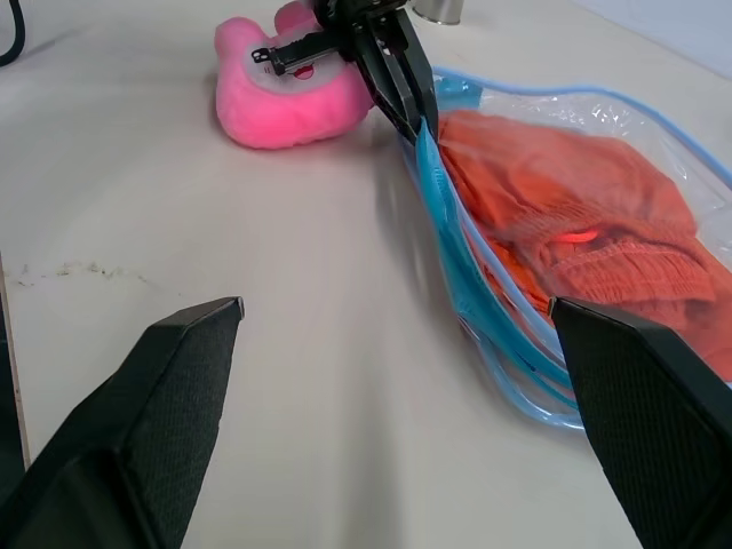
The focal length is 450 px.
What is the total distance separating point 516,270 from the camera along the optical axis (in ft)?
0.668

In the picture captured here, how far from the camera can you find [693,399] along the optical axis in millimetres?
60

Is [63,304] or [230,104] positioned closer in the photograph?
[63,304]

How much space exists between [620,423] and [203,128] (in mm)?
293

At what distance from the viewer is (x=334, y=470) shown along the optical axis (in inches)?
6.47

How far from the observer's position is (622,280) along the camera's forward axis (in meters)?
0.194

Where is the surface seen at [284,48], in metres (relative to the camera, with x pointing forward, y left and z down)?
(0.254, 0.043, -0.127)

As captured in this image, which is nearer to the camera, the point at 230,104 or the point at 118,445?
the point at 118,445

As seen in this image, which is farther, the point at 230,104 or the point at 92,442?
the point at 230,104

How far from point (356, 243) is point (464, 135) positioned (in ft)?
0.289

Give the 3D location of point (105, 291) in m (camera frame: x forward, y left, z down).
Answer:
(0.195, 0.110, 0.008)

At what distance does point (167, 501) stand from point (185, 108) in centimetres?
29.6

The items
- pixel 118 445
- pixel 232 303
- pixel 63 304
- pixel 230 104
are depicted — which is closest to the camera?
pixel 118 445

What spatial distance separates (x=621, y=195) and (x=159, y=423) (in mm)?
251

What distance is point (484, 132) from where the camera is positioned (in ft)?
0.858

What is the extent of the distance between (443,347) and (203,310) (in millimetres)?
143

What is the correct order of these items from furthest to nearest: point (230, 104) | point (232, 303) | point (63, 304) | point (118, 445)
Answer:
point (230, 104) → point (63, 304) → point (232, 303) → point (118, 445)

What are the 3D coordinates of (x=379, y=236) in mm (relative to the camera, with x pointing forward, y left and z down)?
(258, -11, -21)

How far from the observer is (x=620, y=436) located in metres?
0.075

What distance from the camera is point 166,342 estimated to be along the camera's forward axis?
0.232ft

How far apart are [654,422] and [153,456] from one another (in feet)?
0.237

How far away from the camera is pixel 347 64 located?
261 mm

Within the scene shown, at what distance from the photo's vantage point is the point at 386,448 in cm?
17.3
